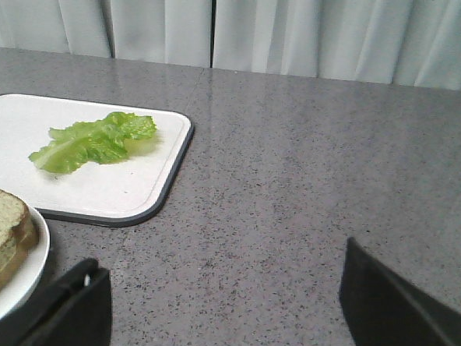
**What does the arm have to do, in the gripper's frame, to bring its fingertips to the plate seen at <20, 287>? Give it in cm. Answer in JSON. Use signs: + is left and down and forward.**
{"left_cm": 16.1, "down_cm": 12.1, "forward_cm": 16.1}

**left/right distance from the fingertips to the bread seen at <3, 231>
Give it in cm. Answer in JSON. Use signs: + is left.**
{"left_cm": 17.6}

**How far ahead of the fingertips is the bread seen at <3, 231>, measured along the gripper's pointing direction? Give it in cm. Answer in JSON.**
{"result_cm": 17.8}

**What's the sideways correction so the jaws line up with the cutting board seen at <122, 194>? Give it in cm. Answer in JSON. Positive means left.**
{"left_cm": 10.6}

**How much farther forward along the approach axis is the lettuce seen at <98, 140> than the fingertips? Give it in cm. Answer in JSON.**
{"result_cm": 35.3}

